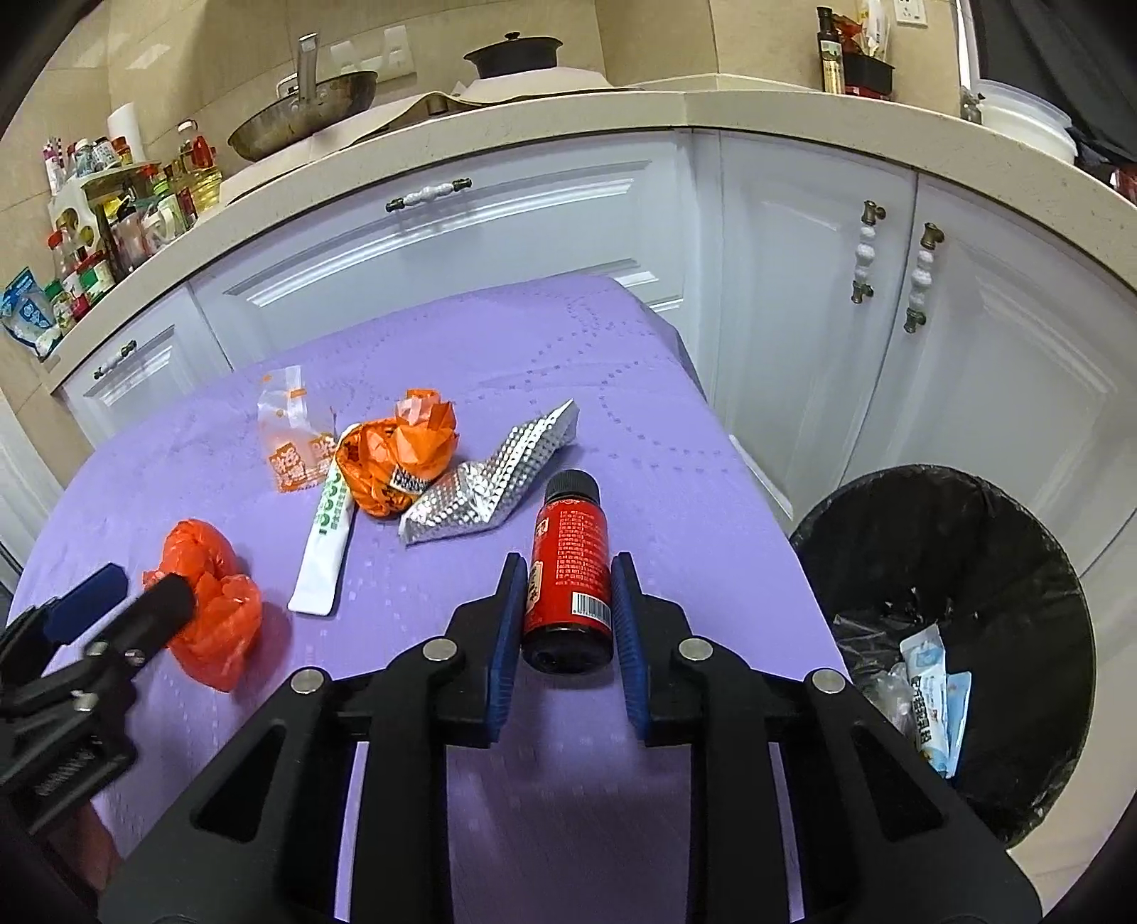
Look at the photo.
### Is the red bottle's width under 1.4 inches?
yes

